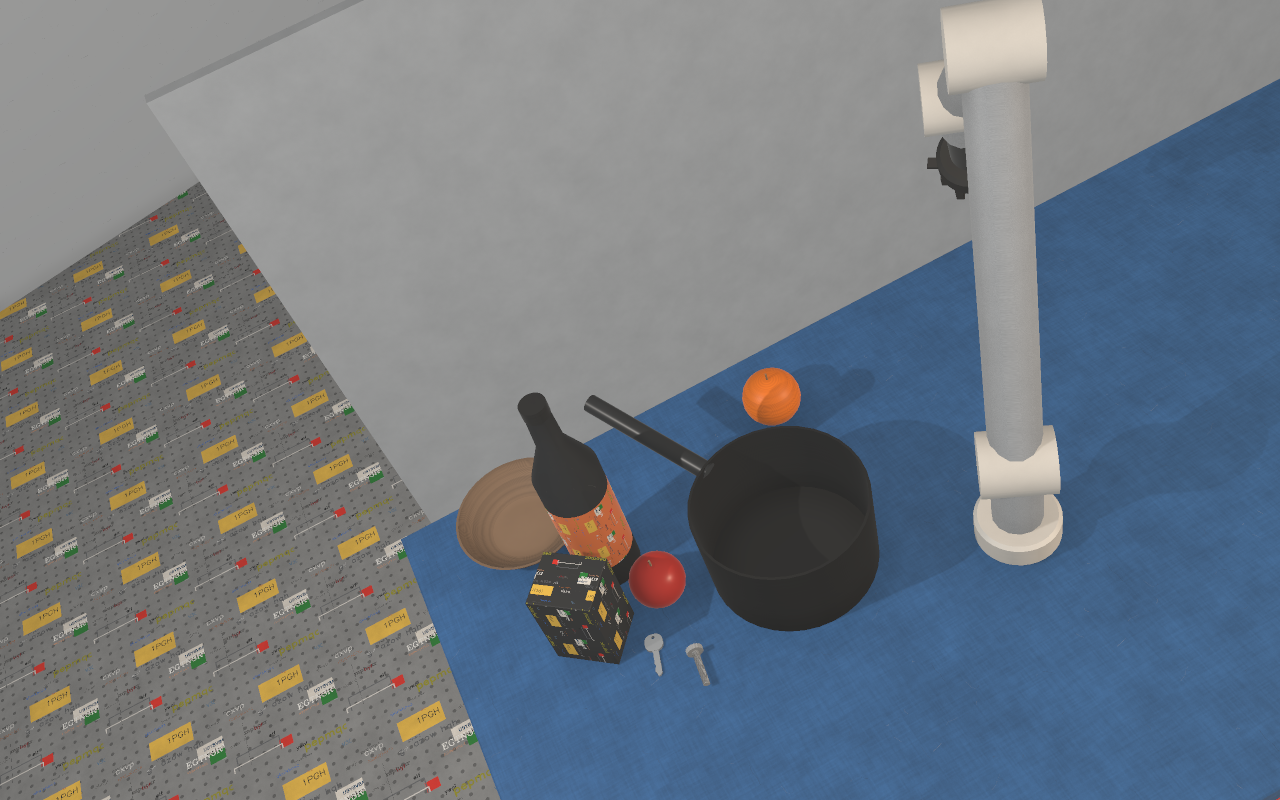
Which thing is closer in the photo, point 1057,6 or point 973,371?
point 973,371

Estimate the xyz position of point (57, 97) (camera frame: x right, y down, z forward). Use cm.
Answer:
(-159.2, -82.7, 329.4)

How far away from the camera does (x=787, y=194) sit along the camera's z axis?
1.929 meters

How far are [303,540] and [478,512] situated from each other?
1.263 m

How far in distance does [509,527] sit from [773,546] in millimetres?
337

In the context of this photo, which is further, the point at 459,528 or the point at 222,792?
the point at 222,792

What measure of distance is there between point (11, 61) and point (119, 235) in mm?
587

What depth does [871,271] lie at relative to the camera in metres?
2.130

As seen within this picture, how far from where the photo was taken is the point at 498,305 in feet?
6.006

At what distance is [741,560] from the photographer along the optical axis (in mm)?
1392

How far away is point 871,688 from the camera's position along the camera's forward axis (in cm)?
125.8

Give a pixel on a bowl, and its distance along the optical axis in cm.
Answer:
(506, 520), 151.5 cm

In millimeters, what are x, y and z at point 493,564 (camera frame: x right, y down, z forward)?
(-176, 198, 1451)

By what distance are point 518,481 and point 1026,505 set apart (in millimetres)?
625

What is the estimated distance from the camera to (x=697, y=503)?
134.9 centimetres

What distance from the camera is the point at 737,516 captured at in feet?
4.698

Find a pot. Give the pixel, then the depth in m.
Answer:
[775,520], 1.415 m

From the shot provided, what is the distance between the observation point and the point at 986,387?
3.853ft

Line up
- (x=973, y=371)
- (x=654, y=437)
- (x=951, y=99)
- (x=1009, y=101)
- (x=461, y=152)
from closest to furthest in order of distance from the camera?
(x=1009, y=101), (x=951, y=99), (x=654, y=437), (x=973, y=371), (x=461, y=152)
